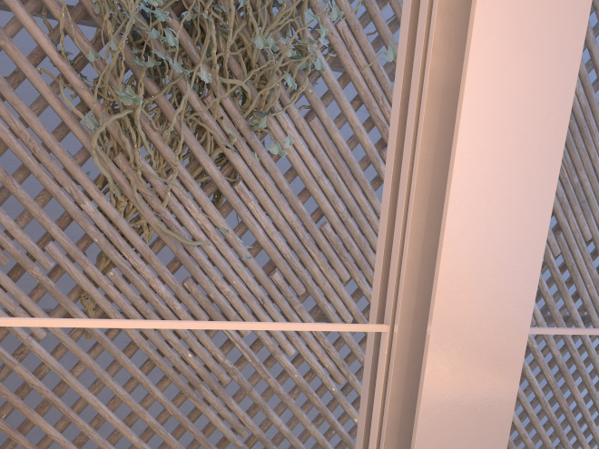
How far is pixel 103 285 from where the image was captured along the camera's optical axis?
7.64ft

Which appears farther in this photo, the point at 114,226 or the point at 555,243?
the point at 555,243

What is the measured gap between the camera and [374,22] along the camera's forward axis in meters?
2.77

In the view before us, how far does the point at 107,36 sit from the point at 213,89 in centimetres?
32

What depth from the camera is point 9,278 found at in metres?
2.21

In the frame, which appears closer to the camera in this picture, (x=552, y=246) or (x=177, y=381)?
(x=177, y=381)

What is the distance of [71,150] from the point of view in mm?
3694

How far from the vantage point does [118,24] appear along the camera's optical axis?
95.3 inches

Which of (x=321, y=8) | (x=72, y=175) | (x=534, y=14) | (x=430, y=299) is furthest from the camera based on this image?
(x=321, y=8)

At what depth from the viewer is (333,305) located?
108 inches

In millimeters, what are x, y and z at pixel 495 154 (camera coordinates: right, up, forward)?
(224, 71, 966)

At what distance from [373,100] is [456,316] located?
187 cm

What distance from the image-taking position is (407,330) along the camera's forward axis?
1.02 m

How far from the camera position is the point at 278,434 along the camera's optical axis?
2715 mm

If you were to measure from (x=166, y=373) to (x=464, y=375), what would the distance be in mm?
1616

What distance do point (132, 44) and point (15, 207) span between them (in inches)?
57.9

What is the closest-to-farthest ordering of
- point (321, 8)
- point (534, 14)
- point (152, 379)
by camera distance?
point (534, 14)
point (321, 8)
point (152, 379)

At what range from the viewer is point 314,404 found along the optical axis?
2708mm

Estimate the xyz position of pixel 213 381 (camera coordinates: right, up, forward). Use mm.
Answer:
(-284, -483, 2506)

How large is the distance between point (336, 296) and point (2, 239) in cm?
110

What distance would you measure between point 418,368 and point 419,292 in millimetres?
99

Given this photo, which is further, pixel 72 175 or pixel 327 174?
pixel 327 174

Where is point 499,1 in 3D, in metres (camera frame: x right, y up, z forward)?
(0.21, 0.21, 0.96)
